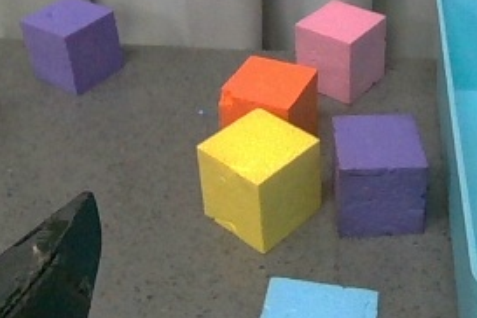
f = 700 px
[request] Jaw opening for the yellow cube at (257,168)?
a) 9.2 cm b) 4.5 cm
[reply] a
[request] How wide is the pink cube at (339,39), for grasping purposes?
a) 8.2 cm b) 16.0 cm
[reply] a
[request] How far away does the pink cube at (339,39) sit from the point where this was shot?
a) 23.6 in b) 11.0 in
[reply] a
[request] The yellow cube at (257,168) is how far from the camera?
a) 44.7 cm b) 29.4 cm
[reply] a
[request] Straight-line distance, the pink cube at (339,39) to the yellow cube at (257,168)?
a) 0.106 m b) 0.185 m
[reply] b
